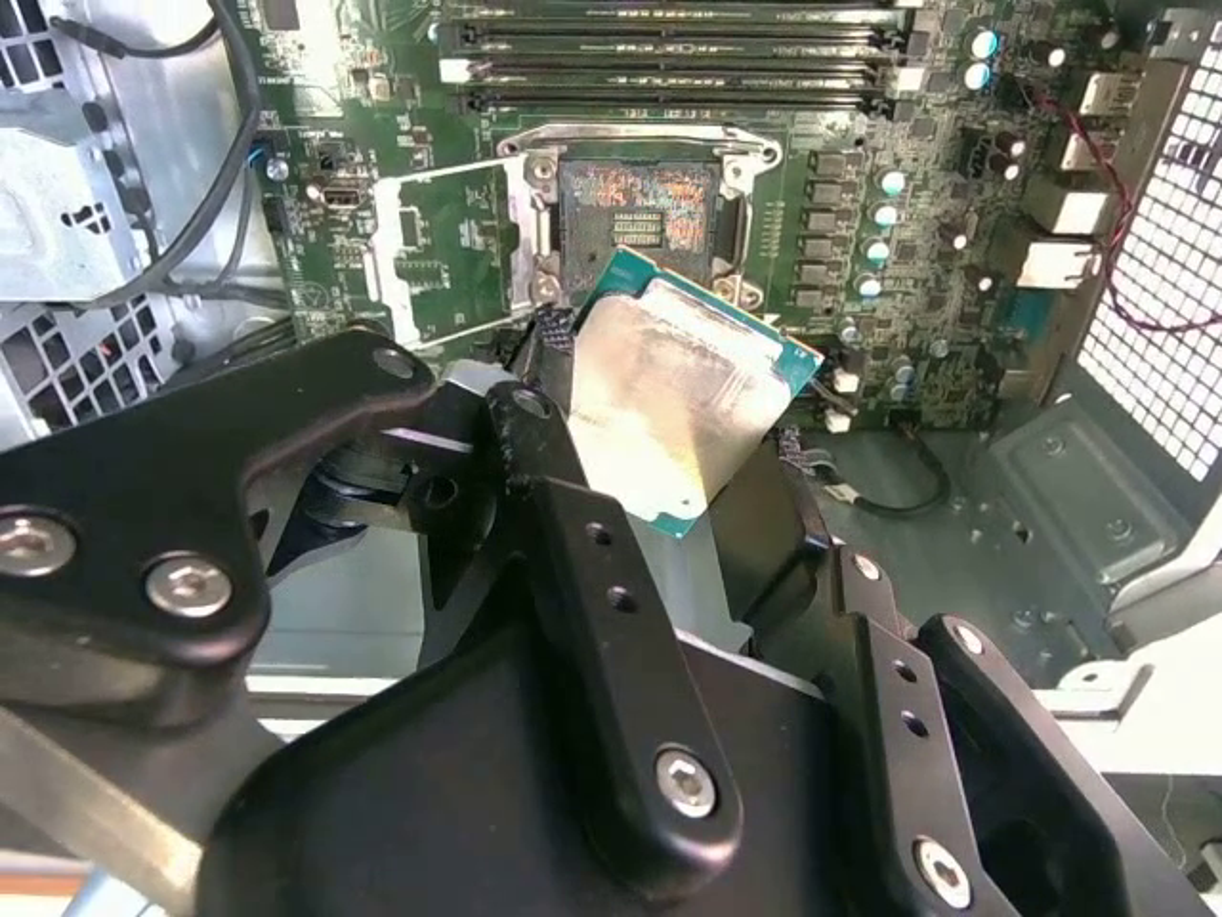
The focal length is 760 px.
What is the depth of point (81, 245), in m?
0.214
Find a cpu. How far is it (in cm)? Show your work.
Pixel: (697, 392)
Edge pixels: (572, 336), (752, 450)
Size in the image = √((752 − 572)² + (450 − 336)²) = 213 px
True size ≈ 4.2 cm
Depth = focal length × true size ÷ size in the image = 760 × 4.2 ÷ 213 = 15.0 cm
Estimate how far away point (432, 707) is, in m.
0.065
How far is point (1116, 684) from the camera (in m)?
0.217
